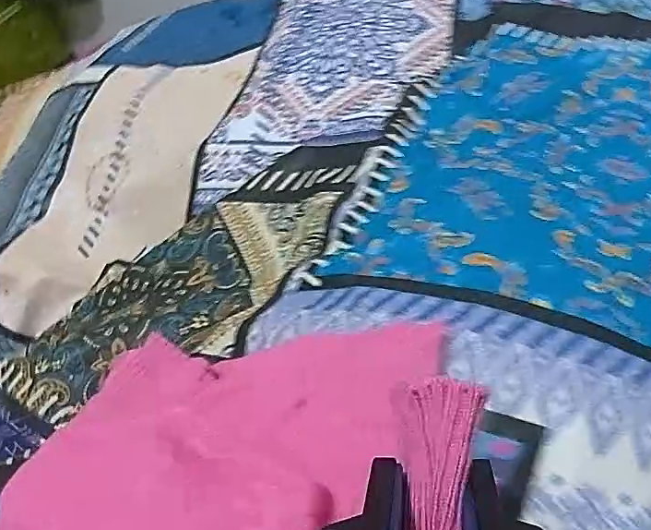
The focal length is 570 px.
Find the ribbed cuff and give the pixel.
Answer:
(441, 431)

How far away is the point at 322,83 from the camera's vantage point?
410 mm

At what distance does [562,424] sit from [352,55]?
32.8 centimetres

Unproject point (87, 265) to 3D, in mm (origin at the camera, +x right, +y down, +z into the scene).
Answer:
(-188, -4, 420)

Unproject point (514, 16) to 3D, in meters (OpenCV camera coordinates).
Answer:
(0.130, -0.187, 0.375)

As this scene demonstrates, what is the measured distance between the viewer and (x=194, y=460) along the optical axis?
164mm

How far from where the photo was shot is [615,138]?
29.8cm

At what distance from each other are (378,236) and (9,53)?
1471 millimetres

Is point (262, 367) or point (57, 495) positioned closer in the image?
point (57, 495)

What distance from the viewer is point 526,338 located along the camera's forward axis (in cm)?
19.2

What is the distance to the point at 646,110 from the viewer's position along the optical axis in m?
0.30

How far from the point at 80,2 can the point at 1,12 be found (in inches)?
9.68

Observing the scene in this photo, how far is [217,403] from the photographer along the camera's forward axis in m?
0.19

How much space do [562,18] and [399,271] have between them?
26.1cm

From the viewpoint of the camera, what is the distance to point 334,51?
0.42 m

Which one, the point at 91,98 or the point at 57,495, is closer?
the point at 57,495

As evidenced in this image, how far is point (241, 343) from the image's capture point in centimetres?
23.6

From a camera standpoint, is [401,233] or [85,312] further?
[85,312]
